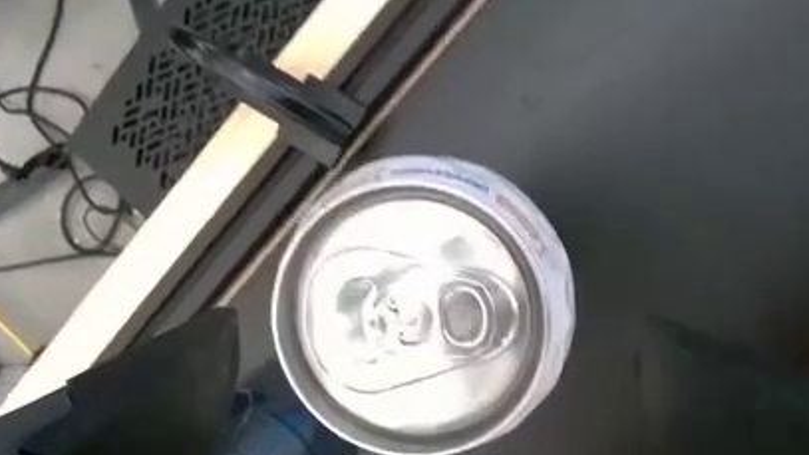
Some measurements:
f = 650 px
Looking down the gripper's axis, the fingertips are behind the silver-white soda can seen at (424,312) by 0.6 in.
